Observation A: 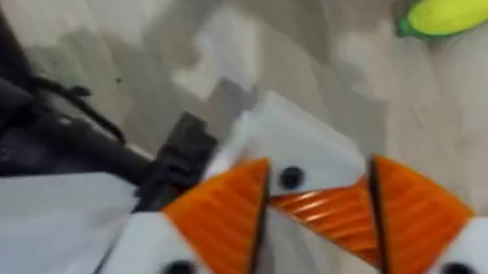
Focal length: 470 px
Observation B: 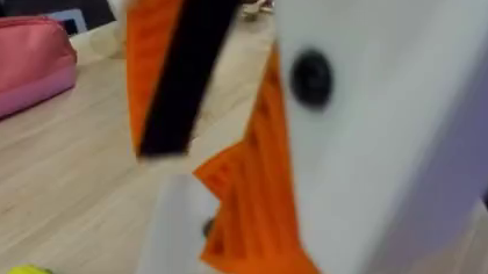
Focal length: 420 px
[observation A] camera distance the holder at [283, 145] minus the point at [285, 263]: -0.220m
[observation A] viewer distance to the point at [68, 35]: 0.376m
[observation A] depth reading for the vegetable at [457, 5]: 0.321m
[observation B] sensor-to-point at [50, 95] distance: 0.528m
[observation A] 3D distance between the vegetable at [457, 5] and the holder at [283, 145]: 0.209m
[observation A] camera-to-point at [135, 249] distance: 0.108m
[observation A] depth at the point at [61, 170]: 0.199m
